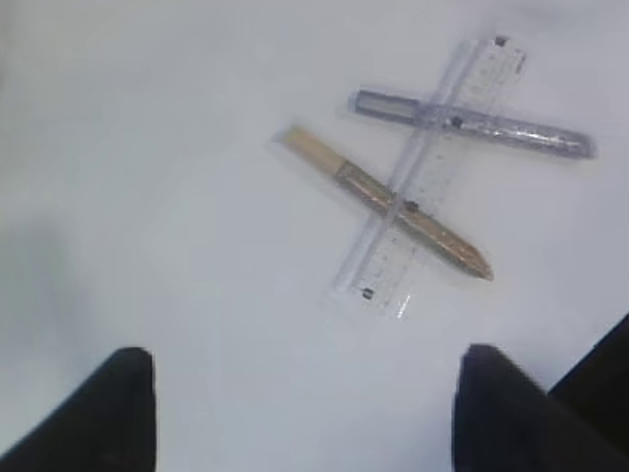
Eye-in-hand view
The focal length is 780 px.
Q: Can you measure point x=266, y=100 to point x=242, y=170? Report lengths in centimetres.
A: roughly 4.0 cm
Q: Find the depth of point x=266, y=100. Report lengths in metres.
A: The camera is 0.413 m from point x=266, y=100.
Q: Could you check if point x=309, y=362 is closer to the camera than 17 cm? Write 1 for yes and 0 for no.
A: 0
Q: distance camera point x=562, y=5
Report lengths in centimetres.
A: It's roughly 42.9 cm from the lens.
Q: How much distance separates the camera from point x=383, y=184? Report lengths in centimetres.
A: Roughly 40.9 cm from the viewpoint.
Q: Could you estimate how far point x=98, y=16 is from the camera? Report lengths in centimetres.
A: About 40.8 cm.
